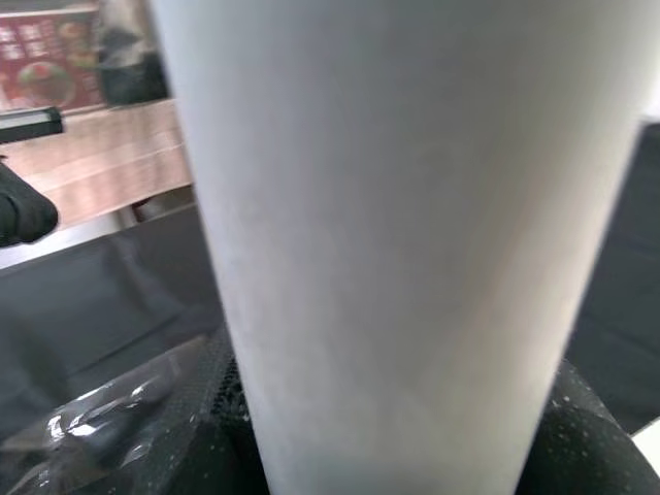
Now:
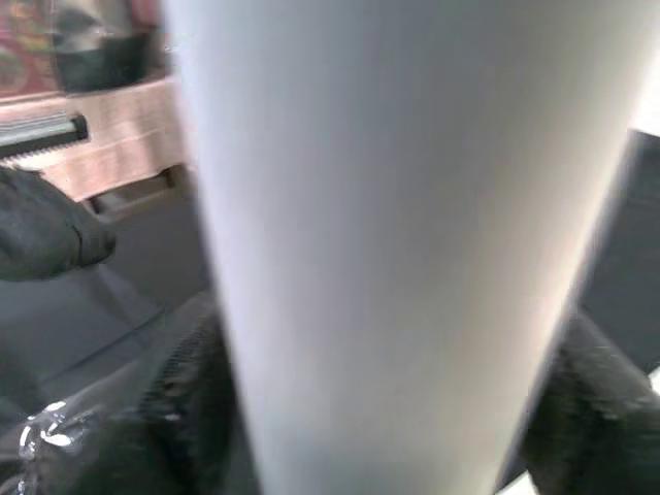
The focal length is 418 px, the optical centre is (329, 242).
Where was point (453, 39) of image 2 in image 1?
out of view
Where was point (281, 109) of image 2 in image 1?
out of view
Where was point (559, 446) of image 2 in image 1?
on the gripper
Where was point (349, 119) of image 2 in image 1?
out of view
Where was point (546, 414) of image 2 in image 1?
on the gripper
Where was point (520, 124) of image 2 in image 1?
out of view
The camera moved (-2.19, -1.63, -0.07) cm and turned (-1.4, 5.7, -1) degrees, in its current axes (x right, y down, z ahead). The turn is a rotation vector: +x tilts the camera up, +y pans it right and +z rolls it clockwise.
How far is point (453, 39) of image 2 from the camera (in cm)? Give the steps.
Match in image 1: out of view, so can't triangulate
Depth by eye ≈ 3.5 cm
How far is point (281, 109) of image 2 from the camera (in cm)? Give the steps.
Match in image 1: out of view, so can't triangulate
Depth by eye ≈ 4.0 cm
